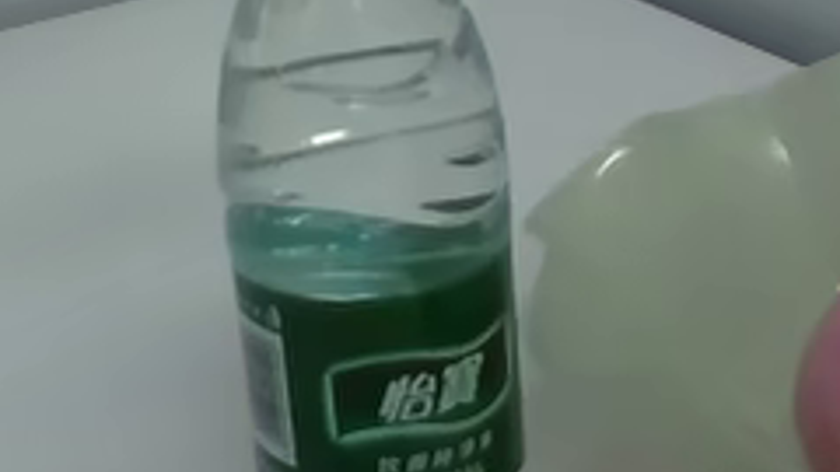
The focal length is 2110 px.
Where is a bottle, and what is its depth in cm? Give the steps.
Location: (365, 152)
Edge pixels: (227, 212), (507, 194)
Apparent size = √((507 − 227)² + (212 − 194)²) = 281 px
Actual size ≈ 5.7 cm
Distance from the camera = focal length × actual size ÷ apparent size = 2110 × 5.7 ÷ 281 = 42.8 cm
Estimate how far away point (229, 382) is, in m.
0.574
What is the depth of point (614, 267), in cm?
52.2
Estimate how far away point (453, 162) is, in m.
0.423
